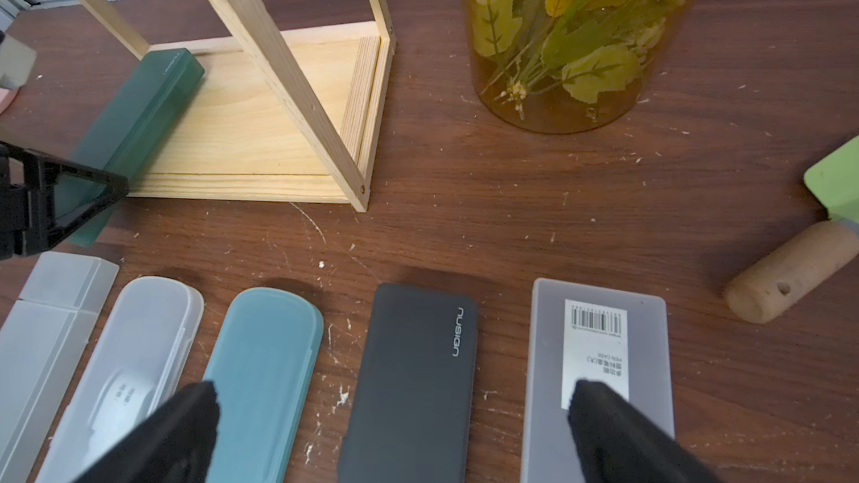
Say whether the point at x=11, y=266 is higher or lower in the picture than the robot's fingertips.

Higher

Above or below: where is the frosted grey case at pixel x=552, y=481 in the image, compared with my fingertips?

Below

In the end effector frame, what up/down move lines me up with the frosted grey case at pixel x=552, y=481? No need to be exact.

Down by 128 mm

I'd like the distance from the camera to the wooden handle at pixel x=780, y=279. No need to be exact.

Approx. 204 mm

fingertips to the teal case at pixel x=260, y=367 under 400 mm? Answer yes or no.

Yes

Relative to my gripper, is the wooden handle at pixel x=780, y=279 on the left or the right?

Right

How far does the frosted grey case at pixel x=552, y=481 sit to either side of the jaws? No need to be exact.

Right by 91 mm

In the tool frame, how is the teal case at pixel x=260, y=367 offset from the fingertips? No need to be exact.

Left by 82 mm, then down by 140 mm, then forward by 126 mm

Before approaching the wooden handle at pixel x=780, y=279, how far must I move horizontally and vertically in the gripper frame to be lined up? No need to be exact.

Right by 215 mm, then down by 45 mm

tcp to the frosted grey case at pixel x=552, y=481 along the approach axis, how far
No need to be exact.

Approx. 52 mm

